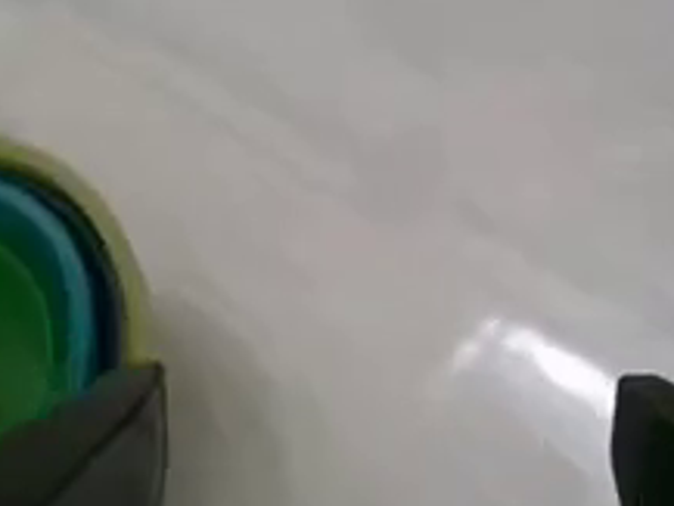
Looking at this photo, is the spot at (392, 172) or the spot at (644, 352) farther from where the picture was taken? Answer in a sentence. From the camera's viewpoint, the farther of the spot at (392, 172) and the spot at (644, 352) is the spot at (392, 172).
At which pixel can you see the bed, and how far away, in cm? No bed in view, so I can't say.
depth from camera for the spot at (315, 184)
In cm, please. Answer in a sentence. The depth of the spot at (315, 184) is 42.5 cm.
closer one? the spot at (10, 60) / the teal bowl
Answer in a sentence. Of the spot at (10, 60) and the teal bowl, the lower depth value goes to the teal bowl.
